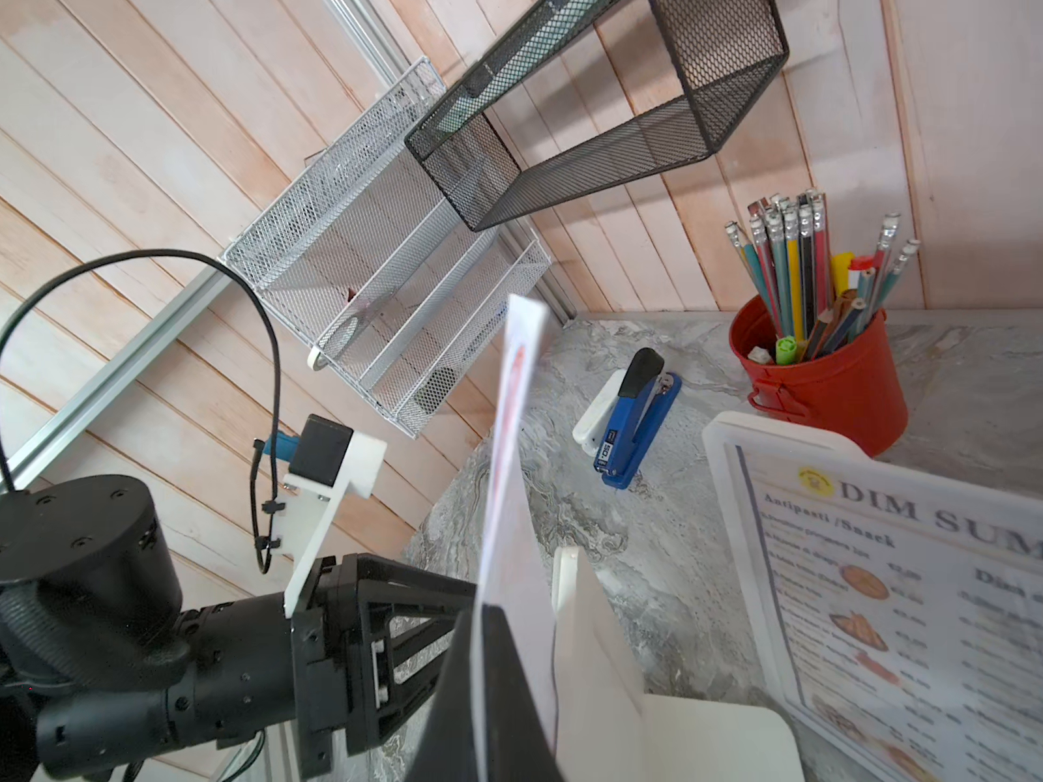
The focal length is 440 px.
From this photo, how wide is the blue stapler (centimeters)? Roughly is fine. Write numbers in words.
Six centimetres
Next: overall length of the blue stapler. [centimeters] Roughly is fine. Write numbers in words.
Fifteen centimetres
